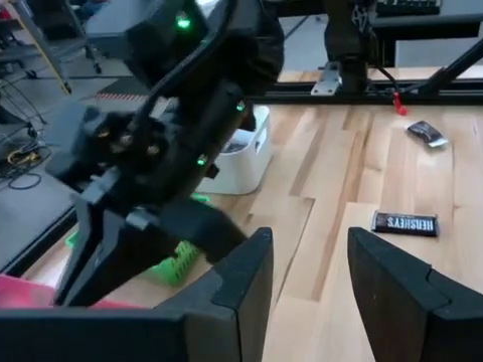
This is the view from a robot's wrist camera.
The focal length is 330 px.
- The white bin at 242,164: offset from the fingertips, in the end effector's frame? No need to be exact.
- 7 centimeters to the left, 7 centimeters down, 34 centimeters forward
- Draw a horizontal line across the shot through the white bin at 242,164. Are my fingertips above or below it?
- below
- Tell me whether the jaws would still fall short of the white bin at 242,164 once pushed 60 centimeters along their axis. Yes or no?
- no
